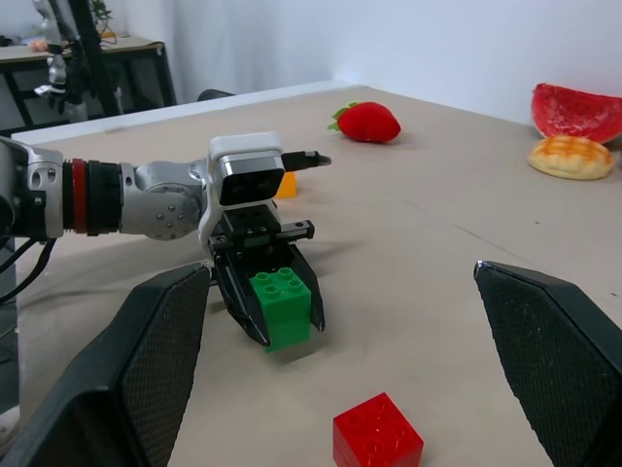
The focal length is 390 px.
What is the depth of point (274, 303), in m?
0.23
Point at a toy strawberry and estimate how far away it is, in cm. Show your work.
Location: (365, 122)
Endpoints: (333, 122), (397, 122)
Size in pixels = 397 − 333 = 64 px
True size ≈ 9.9 cm
Distance from the camera = focal length × true size ÷ size in pixels = 390 × 9.9 ÷ 64 = 60.3 cm
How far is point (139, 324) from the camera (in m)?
0.07
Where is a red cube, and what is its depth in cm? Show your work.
Location: (372, 433)
Endpoints: (333, 430), (414, 430)
Size in pixels = 414 − 333 = 81 px
True size ≈ 3.6 cm
Distance from the camera = focal length × true size ÷ size in pixels = 390 × 3.6 ÷ 81 = 17.3 cm
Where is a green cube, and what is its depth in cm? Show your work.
Location: (284, 296)
Endpoints: (277, 271), (293, 343)
Size in pixels = √((293 − 277)² + (343 − 271)²) = 74 px
True size ≈ 4.7 cm
Distance from the camera = focal length × true size ÷ size in pixels = 390 × 4.7 ÷ 74 = 24.8 cm
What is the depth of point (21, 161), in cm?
25.8
